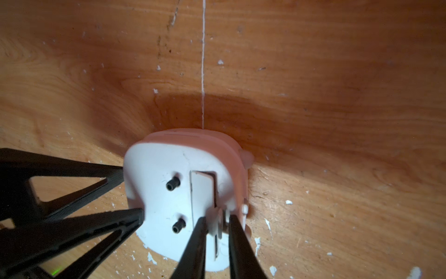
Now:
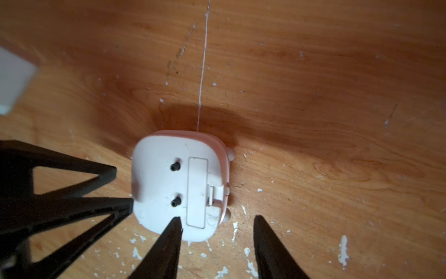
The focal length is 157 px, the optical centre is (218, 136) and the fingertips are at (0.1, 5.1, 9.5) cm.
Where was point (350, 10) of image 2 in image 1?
out of view
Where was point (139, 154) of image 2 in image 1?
[130, 166]
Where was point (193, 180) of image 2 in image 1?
[197, 200]
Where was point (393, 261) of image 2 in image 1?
out of view
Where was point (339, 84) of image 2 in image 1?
[433, 38]
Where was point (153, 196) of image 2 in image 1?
[152, 216]
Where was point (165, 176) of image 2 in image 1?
[163, 193]
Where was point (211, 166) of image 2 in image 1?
[220, 183]
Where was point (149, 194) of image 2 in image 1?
[148, 213]
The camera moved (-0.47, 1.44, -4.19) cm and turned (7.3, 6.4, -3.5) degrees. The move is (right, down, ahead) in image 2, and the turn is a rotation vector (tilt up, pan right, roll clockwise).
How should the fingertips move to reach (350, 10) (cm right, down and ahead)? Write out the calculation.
Same point in image 1: out of view, so can't triangulate
Depth: about 13.2 cm
Right of the camera: about 11.2 cm
Down from the camera: about -9.9 cm
From the fingertips = (right, down, depth) - fingertips = (11.2, -9.9, 13.2) - (0.1, 5.1, 9.5) = (11.1, -15.0, 3.7) cm
If I closed now, would that point be between the fingertips? no
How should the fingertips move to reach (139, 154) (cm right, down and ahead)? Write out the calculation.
Same point in image 1: (130, 166)
Lens distortion: small
Without the rotation = (130, 166) rotated by (-7.3, -6.4, 3.5) degrees = (99, 184)
Parallax in x = 99 - 139 = -40 px
Pixels from centre = 99 - 218 = -119 px
Depth = (focal length * move right - pixels from centre * move ahead) / parallax = (157 * (-0.47) - (-119) * (-4.19)) / (-40) = (-73.79 - 498.61) / (-40) = -572.4 / (-40) = 14.3 cm
Right of the camera = (x - centre x) * depth / focal length = (139 - 218) * 14.3 / 157 = -7.2 cm
Down from the camera = (y - centre y) * depth / focal length = (154 - 136) * 14.3 / 157 = 1.6 cm
From the fingertips = (right, down, depth) - fingertips = (-7.2, 1.6, 14.3) - (0.1, 5.1, 9.5) = (-7.3, -3.5, 4.8) cm
If I closed now, would that point be between the fingertips? no
